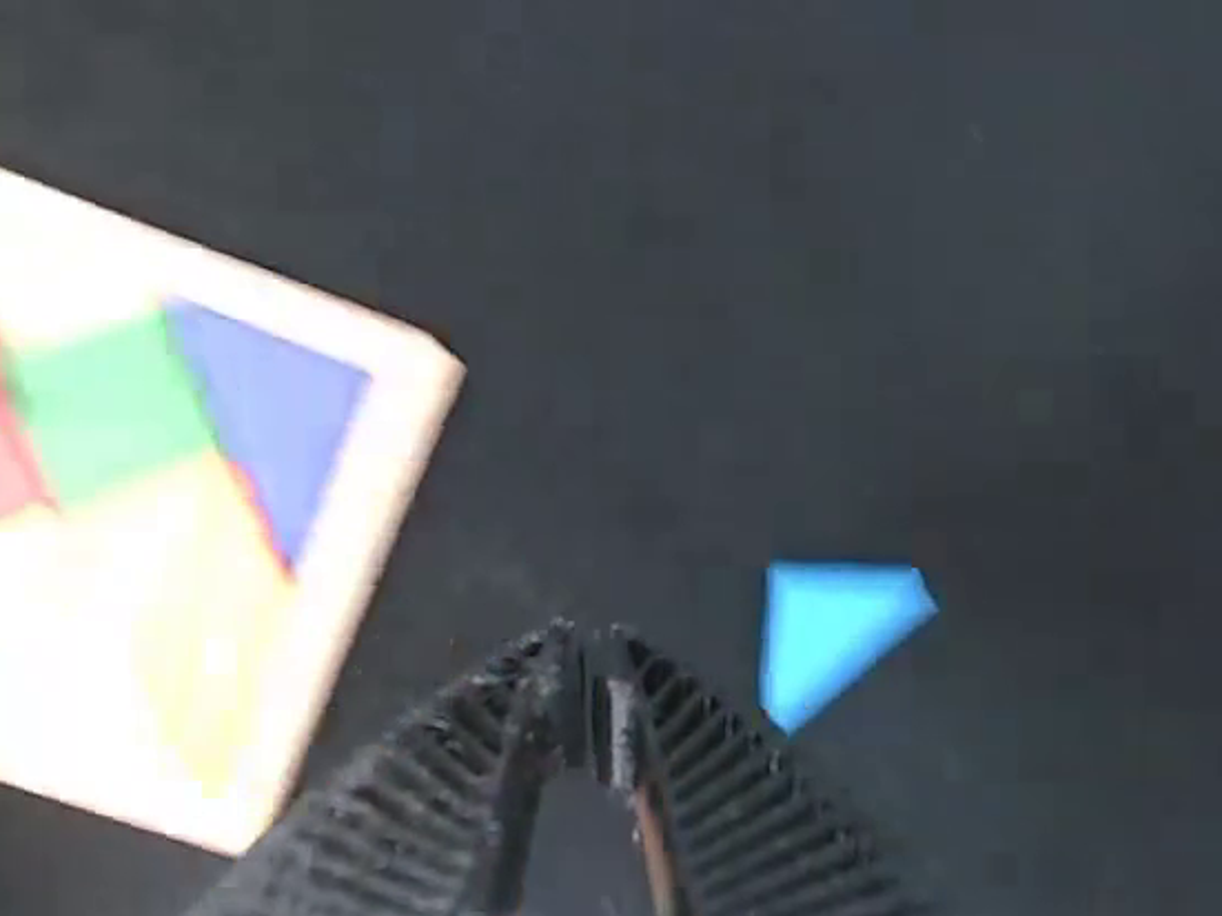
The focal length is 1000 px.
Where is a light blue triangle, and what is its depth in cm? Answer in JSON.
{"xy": [837, 615], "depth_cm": 22.7}
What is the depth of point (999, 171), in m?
0.232
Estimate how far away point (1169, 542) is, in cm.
24.4
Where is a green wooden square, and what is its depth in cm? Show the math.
Position in the image: (109, 400)
Opposite edges: (28, 433), (184, 369)
Span in pixels = sqrt((184 - 28)^2 + (433 - 369)^2) = 169 px
Real span: about 3.4 cm
Depth = focal length * real span / span in pixels = 1000 * 3.4 / 169 = 20.1 cm
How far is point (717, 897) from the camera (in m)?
0.087
